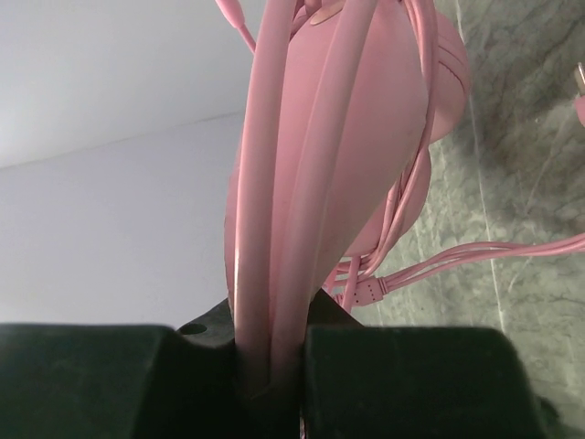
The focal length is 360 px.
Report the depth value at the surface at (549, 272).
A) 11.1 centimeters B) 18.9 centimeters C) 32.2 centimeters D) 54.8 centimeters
B
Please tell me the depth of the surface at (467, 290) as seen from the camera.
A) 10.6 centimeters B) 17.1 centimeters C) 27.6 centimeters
C
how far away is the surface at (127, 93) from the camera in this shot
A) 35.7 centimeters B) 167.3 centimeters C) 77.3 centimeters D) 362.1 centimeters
C
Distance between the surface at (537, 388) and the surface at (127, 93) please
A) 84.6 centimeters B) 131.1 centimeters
A
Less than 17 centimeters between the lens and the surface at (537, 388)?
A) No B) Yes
A
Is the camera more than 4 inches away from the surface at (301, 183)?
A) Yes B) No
B
